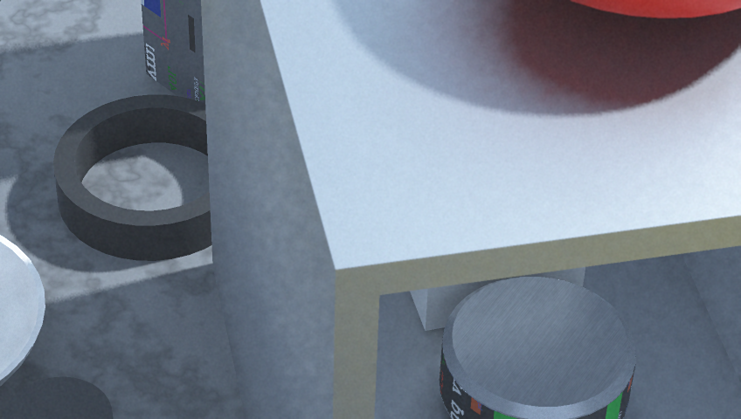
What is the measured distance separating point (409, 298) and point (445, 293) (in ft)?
0.112

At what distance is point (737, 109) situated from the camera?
593 mm

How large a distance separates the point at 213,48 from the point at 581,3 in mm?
229

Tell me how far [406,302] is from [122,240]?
14.2 cm

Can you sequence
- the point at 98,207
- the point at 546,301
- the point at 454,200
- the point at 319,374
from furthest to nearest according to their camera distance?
the point at 98,207 → the point at 546,301 → the point at 319,374 → the point at 454,200

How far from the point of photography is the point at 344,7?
2.050 feet

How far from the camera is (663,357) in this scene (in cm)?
88.3

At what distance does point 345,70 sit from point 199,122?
387 mm

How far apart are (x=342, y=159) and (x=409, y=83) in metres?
0.041

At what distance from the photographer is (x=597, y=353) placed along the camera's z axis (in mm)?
837

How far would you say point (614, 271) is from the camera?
3.026ft

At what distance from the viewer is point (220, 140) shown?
0.817m

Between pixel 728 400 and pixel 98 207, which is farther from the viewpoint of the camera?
pixel 98 207

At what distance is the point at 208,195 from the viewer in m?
0.937

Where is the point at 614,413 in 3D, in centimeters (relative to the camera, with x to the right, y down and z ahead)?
(10.6, 8.8, 83.3)

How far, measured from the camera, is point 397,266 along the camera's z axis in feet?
1.784

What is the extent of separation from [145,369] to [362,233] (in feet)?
1.179

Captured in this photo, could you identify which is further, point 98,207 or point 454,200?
point 98,207

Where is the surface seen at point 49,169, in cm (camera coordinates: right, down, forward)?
(-16.4, -2.0, 98.3)

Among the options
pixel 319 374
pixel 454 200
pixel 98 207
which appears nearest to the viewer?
pixel 454 200

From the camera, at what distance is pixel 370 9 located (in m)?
0.625

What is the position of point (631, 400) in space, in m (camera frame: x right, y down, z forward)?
(0.117, 0.086, 0.864)
